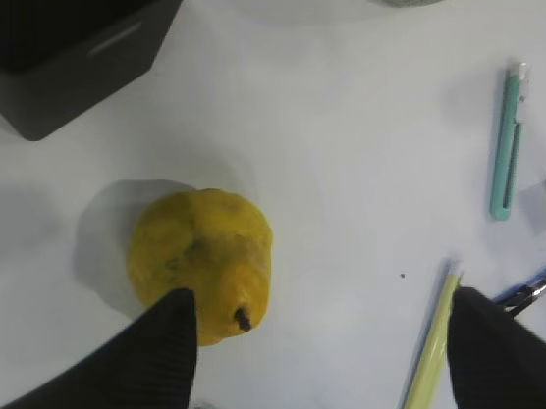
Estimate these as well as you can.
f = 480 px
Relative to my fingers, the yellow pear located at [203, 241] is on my left.
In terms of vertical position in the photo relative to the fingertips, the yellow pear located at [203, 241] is further up.
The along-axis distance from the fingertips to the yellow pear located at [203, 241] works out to 8 centimeters.
